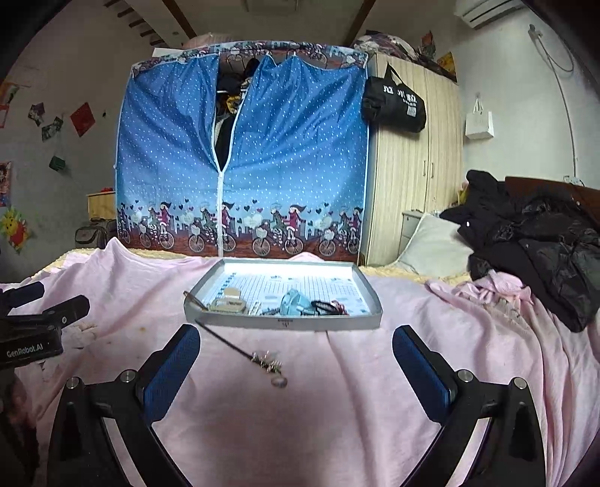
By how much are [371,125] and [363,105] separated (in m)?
0.14

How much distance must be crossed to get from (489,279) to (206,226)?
4.086 feet

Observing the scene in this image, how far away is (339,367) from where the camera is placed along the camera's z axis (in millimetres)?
285

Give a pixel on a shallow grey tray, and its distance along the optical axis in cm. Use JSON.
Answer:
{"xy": [284, 322], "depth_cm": 36.0}

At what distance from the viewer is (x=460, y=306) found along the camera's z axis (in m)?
0.39

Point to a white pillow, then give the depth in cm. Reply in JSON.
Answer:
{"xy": [431, 247], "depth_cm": 77.5}

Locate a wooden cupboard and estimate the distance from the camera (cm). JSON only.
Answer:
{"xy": [416, 180], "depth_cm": 119.7}

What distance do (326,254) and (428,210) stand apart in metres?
0.72

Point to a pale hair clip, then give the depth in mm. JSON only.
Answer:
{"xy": [228, 304], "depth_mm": 385}

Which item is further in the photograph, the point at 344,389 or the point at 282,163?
the point at 282,163

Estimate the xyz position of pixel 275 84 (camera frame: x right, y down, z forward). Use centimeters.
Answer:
(-11.2, -93.7, 95.1)

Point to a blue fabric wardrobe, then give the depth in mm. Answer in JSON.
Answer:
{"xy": [244, 157], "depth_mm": 1103}

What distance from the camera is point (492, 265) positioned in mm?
515

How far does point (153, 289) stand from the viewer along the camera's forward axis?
16.57 inches

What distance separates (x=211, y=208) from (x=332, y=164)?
667 mm

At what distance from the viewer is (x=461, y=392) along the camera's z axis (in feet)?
0.17

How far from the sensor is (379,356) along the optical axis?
293 mm

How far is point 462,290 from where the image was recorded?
49.6 centimetres

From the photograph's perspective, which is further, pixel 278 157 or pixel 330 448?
pixel 278 157

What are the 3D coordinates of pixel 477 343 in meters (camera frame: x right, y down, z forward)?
(0.285, 0.129, 0.263)

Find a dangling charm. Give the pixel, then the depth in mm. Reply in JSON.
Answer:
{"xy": [268, 362], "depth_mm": 293}

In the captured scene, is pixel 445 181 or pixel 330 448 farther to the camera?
pixel 445 181

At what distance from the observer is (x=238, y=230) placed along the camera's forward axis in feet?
3.84
